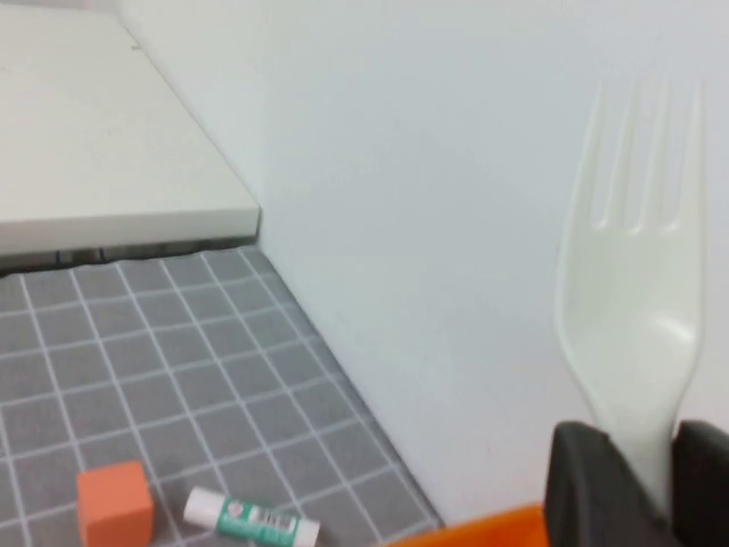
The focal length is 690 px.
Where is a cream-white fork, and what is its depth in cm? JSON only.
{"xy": [631, 307], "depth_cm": 13.7}
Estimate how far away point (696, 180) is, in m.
0.14
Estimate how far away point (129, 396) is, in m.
0.52
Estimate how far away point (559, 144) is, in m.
0.38
